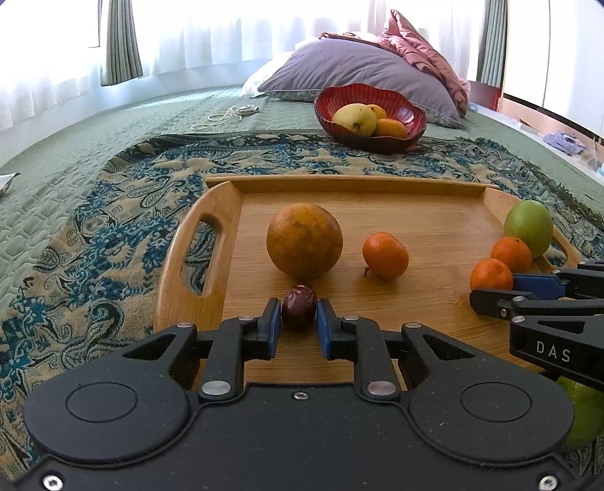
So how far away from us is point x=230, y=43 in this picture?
Approx. 124.5 cm
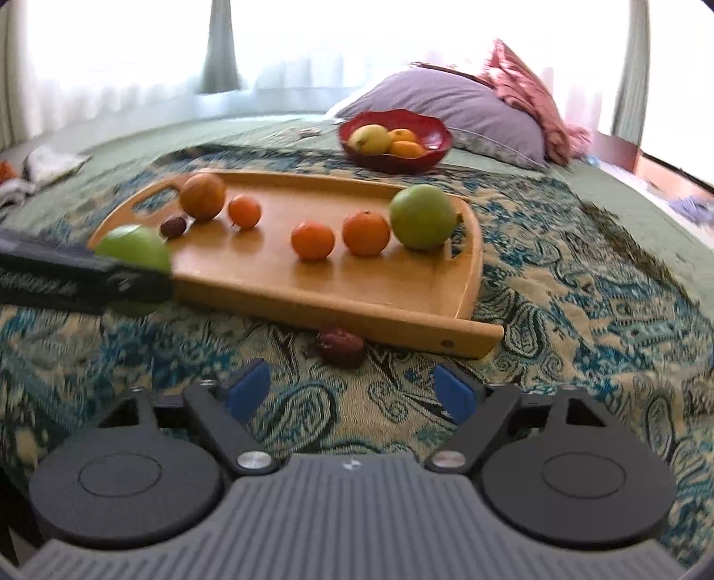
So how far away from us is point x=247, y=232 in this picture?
Approx. 31.1 cm
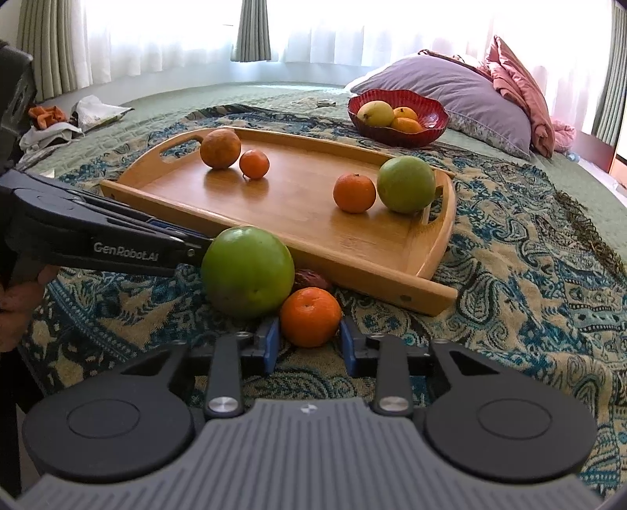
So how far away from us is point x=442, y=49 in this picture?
Approx. 119.9 cm
